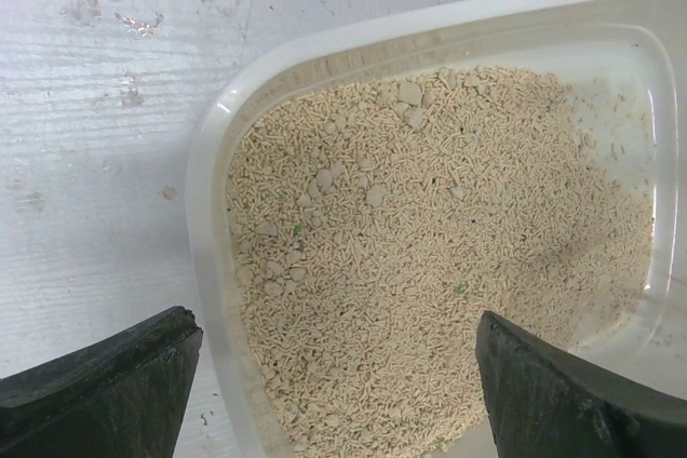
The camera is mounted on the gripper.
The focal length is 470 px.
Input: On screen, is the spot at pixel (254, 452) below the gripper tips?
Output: yes
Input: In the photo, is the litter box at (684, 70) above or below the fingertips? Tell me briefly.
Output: In the photo, the litter box at (684, 70) is above the fingertips.
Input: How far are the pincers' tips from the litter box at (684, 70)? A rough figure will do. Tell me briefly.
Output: approx 31 centimeters
